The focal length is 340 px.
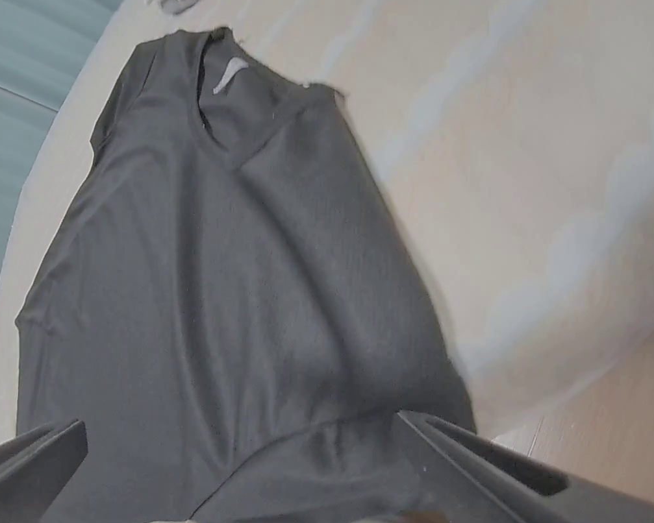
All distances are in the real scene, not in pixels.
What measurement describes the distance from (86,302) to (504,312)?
34.2 centimetres

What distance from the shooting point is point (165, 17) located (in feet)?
1.29

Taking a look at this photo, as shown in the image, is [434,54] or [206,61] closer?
[434,54]

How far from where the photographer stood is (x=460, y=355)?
113 mm

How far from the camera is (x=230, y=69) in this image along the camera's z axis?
218mm

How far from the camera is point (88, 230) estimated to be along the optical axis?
31.9 cm

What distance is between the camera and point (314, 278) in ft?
0.46

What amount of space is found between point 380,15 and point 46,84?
1.83 meters

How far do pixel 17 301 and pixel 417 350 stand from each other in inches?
33.10

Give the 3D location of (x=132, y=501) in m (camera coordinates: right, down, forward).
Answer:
(-0.123, 0.169, 0.176)

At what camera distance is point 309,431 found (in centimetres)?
12.4

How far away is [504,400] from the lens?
0.357 feet

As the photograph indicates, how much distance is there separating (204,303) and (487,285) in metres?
0.14

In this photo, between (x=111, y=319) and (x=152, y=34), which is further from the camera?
(x=152, y=34)

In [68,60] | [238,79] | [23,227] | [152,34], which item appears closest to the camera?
[238,79]

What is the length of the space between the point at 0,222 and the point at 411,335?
2.55m

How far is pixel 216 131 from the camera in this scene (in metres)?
0.22

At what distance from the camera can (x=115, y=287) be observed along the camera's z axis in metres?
0.25

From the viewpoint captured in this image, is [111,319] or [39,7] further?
[39,7]

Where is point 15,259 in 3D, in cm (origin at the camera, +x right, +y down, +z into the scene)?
(-91.3, 0.0, 72.3)

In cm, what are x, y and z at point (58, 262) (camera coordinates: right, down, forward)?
(-36.5, 0.3, 36.6)

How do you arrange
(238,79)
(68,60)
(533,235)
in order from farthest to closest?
(68,60) > (238,79) > (533,235)

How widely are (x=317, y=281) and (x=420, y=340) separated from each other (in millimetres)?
47
